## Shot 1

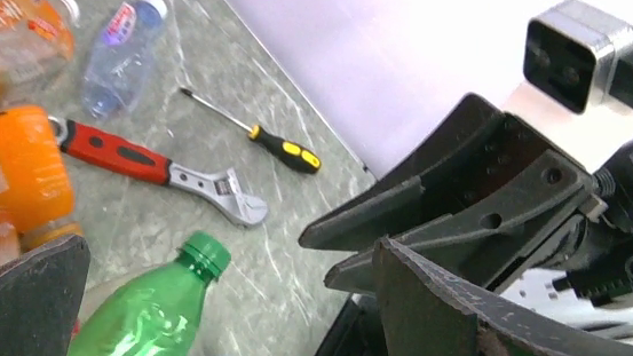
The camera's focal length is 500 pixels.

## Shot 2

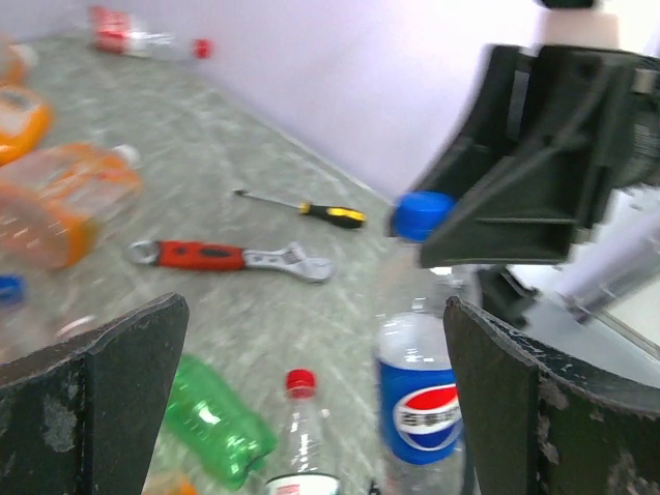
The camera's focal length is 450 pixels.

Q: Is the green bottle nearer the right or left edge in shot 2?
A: left
